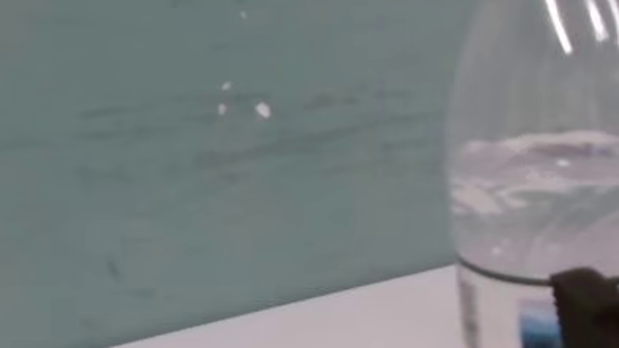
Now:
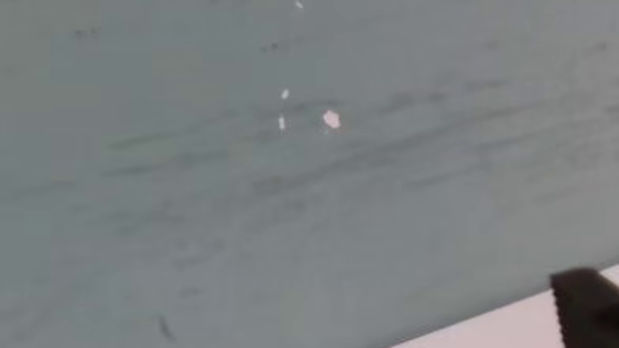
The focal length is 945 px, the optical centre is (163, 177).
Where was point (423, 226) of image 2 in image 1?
[331, 206]
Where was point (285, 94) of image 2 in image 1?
[225, 86]
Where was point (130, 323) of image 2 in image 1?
[82, 259]
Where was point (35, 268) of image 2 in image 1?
[9, 206]
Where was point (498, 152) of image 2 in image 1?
[399, 151]
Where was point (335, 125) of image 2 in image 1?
[266, 115]
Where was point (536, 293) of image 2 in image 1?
[422, 271]
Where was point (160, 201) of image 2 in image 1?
[115, 163]
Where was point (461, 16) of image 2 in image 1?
[377, 37]
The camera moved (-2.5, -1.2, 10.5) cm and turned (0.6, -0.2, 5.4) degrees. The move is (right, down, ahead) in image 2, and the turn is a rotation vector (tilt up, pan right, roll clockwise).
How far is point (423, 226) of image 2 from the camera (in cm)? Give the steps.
In image 1: (331, 206)
Lens distortion: small
With the camera's turn undone = (331, 206) rotated by (-0.6, 0.2, -5.4) degrees = (337, 200)
Shift in x = 337 − 423 = -86 px
Pixels from centre = 337 − 163 = 174 px
Depth = (focal length × move right − pixels from centre × move ahead) ÷ shift = (945 × (-2.5) − 174 × 10.5) ÷ (-86) = (-2362.5 − 1827) ÷ (-86) = -4189.5 ÷ (-86) = 48.7 cm
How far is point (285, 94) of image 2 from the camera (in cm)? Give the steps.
In image 1: (225, 86)
Lens distortion: small
With the camera's turn undone = (225, 86) rotated by (-0.6, 0.2, -5.4) degrees = (220, 90)
Shift in x = 220 − 285 = -65 px
Pixels from centre = 220 − 163 = 57 px
Depth = (focal length × move right − pixels from centre × move ahead) ÷ shift = (945 × (-2.5) − 57 × 10.5) ÷ (-65) = (-2362.5 − 598.5) ÷ (-65) = -2961 ÷ (-65) = 45.6 cm
